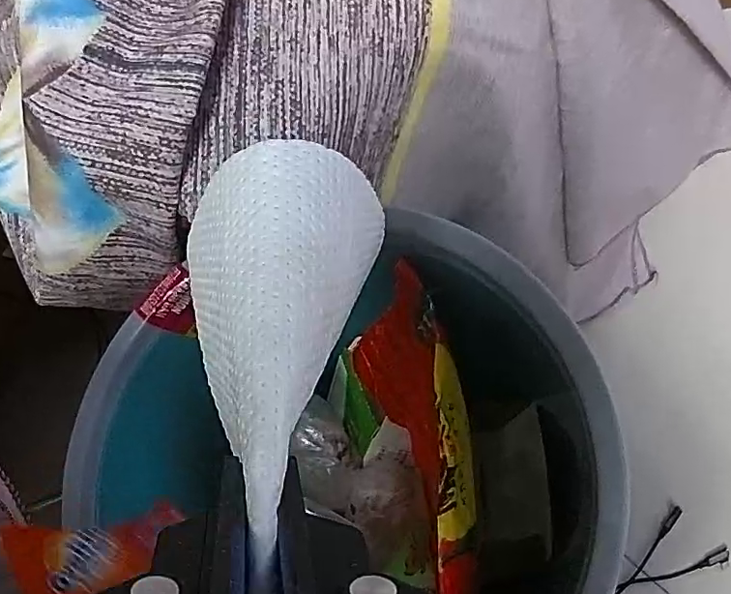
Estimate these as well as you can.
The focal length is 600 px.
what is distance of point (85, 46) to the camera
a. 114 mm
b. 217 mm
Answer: b
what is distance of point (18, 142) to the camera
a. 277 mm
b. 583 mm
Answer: a
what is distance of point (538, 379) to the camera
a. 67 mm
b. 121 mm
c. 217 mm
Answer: c
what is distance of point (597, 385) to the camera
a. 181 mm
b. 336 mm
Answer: a
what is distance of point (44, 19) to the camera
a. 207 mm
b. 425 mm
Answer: a
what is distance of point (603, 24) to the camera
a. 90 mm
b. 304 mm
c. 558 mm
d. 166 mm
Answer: b
